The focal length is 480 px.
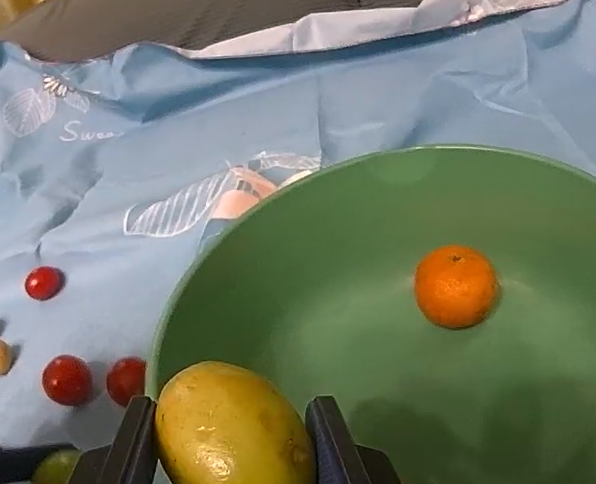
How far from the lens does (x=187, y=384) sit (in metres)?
0.105

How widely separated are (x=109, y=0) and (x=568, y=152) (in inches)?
22.50

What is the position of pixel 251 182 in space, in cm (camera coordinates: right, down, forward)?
(-3.2, -4.2, 33.8)

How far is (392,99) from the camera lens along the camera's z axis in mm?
441

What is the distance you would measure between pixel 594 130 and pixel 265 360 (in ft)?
1.102

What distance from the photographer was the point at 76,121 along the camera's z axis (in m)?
0.589

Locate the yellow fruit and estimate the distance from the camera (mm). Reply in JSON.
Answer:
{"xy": [232, 456], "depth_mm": 90}

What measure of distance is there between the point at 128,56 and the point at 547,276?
19.99 inches

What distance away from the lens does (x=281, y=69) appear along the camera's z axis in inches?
22.22

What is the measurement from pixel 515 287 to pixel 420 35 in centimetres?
38.8

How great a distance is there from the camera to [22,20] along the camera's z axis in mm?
587

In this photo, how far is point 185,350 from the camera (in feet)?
0.600

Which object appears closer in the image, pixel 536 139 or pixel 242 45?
pixel 536 139

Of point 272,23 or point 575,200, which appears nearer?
point 575,200

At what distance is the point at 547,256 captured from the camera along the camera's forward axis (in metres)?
0.216

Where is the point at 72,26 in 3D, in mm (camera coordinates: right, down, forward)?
(-291, -300, 553)

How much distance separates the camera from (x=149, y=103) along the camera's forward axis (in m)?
0.566

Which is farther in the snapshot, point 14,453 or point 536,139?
point 536,139
